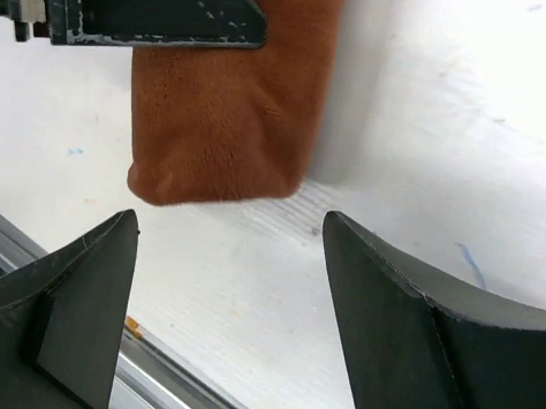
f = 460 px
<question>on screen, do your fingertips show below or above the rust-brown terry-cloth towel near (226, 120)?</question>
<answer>below</answer>
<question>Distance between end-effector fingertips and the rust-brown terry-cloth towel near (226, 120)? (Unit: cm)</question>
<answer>7 cm</answer>
